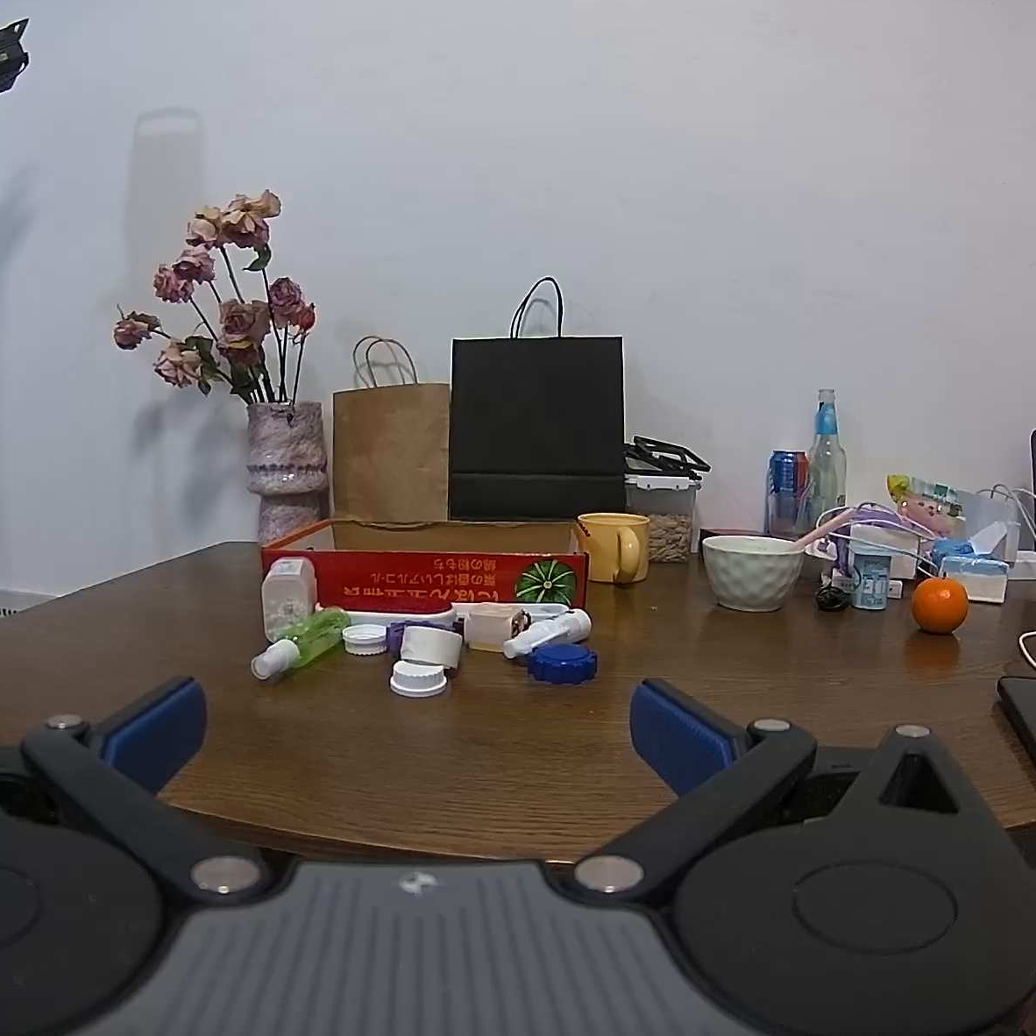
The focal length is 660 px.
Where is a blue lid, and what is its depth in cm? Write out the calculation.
Position in the image: (552, 662)
Edge pixels: (528, 663), (596, 663)
Span in pixels = 596 − 528 = 68 px
Actual span ≈ 5.3 cm
Distance from the camera = focal length × actual span ÷ span in pixels = 660 × 5.3 ÷ 68 = 51.4 cm
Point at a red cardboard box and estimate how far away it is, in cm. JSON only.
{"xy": [430, 567], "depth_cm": 63.1}
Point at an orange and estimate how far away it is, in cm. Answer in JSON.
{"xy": [937, 602], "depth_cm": 49.6}
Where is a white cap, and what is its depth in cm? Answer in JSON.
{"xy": [280, 654], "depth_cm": 48.6}
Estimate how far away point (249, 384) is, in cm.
101.3
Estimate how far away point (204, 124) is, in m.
1.098
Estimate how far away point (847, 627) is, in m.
0.559
